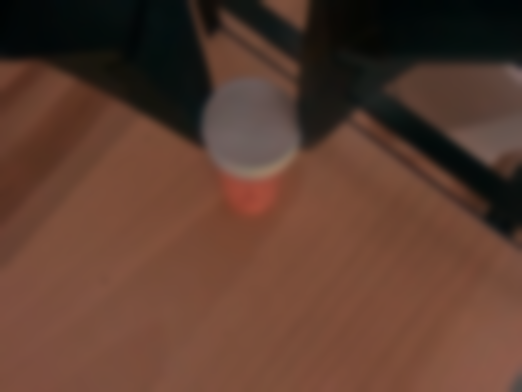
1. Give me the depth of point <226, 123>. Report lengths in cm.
9.4 cm
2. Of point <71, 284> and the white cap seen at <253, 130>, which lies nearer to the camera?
The white cap seen at <253, 130>
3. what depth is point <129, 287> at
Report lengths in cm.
15.1 cm
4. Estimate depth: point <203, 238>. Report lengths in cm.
15.3 cm
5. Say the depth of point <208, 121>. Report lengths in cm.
9.3 cm
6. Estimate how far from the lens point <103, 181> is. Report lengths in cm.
15.9 cm
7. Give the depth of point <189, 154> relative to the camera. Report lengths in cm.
15.9 cm
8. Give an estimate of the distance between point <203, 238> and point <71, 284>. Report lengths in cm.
5.8 cm
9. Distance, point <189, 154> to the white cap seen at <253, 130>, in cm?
7.2 cm
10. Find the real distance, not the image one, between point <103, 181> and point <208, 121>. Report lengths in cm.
8.7 cm
